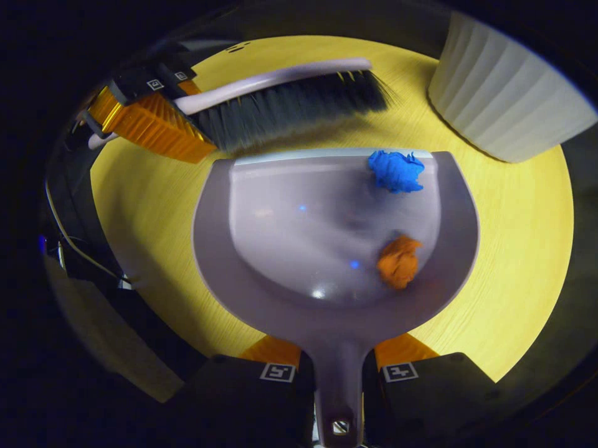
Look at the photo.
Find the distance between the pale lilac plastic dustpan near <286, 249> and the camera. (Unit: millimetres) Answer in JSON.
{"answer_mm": 155}
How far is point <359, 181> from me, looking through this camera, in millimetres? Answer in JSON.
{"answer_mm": 152}
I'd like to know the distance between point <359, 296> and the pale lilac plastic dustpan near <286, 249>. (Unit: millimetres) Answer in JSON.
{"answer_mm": 69}
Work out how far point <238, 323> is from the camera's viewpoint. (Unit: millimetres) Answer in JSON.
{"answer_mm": 170}
